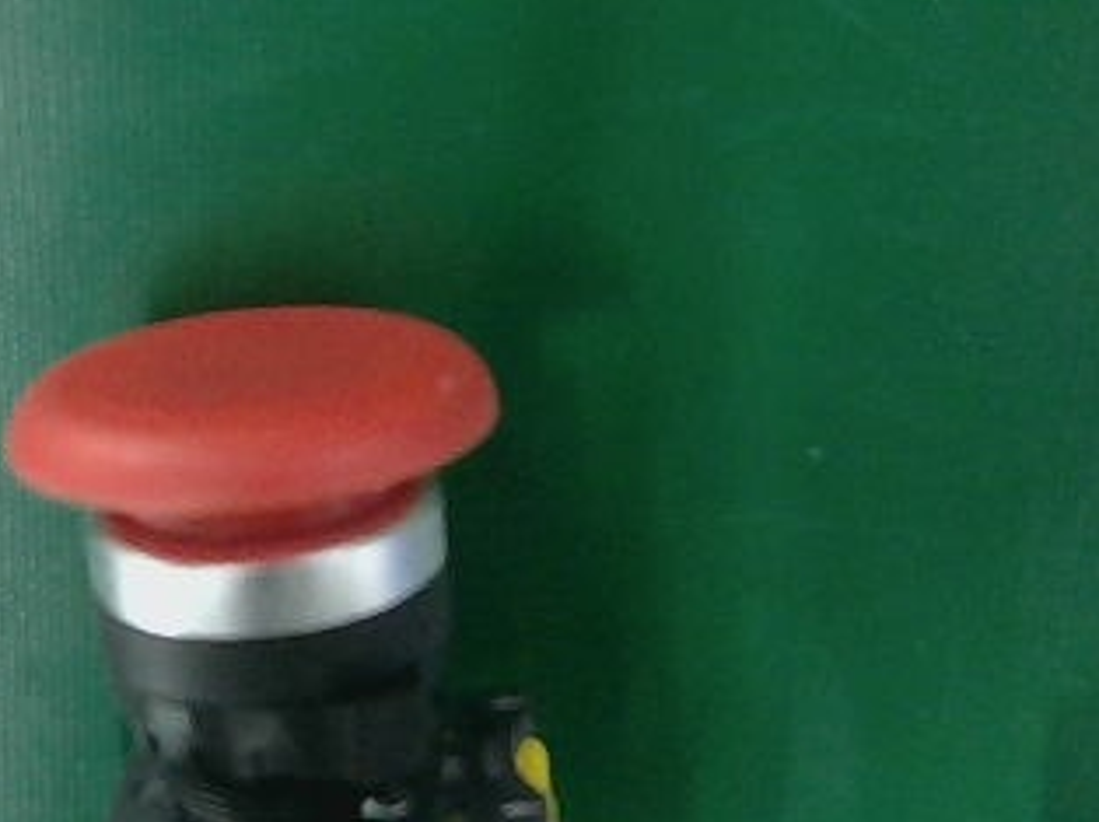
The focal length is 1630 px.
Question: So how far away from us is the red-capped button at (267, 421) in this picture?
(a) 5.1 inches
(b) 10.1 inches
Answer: a

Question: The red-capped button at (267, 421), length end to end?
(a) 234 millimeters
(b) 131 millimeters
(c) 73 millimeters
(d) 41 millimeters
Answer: d

